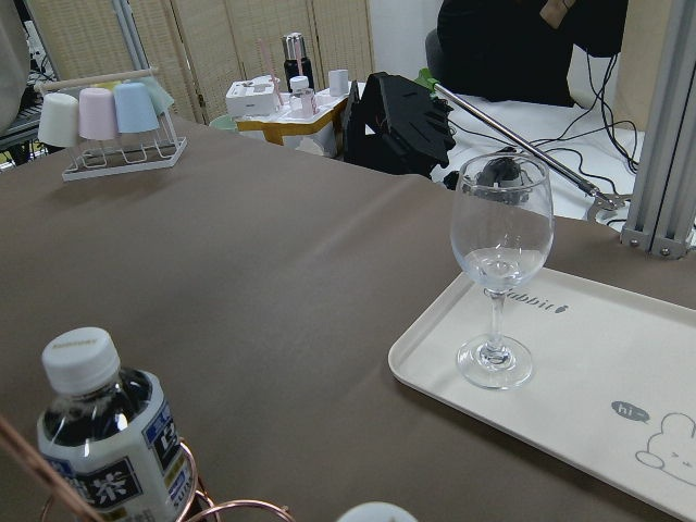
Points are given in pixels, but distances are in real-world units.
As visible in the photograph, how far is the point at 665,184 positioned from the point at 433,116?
54.0 cm

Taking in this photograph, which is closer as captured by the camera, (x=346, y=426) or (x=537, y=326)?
(x=346, y=426)

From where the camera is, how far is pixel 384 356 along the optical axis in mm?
500

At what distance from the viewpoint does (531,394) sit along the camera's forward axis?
0.438 meters

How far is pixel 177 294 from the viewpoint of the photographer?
0.637 meters

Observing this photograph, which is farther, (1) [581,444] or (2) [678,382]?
(2) [678,382]

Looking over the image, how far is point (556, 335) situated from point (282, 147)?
0.687 m

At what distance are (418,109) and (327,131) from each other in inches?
9.63

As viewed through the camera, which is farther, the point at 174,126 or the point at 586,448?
the point at 174,126

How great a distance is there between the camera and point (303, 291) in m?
0.604

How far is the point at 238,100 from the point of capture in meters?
1.141

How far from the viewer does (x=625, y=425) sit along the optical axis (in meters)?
0.401

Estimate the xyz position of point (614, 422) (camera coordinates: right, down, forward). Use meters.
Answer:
(0.214, 0.132, 0.405)

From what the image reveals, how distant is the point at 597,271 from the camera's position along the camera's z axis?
56.1 centimetres

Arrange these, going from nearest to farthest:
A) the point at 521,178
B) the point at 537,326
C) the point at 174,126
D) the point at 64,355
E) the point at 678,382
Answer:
the point at 64,355 → the point at 521,178 → the point at 678,382 → the point at 537,326 → the point at 174,126

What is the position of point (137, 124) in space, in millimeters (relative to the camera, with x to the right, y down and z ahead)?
(-400, -255, 950)

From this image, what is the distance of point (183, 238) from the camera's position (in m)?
0.753

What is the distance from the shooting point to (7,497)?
0.421 meters

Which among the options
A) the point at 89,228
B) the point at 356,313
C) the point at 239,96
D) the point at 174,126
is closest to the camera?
the point at 356,313

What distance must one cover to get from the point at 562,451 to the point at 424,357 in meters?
0.146

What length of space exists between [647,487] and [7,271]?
0.828m

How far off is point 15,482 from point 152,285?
11.01 inches

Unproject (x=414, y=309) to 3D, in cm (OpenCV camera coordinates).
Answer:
(7.2, 5.5, 55.1)
